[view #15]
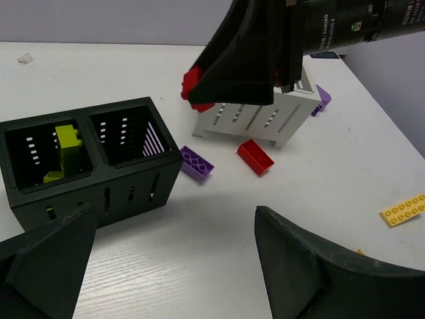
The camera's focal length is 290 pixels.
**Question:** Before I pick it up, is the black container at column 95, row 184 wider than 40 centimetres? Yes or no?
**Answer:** no

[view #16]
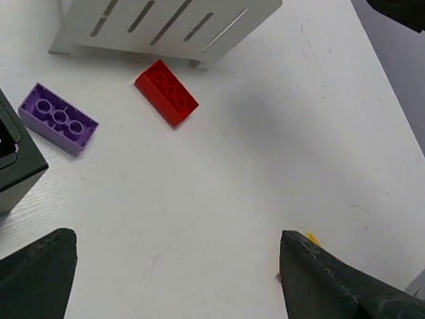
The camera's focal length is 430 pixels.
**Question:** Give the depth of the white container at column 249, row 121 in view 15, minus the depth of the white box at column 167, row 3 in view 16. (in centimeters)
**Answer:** 14.2

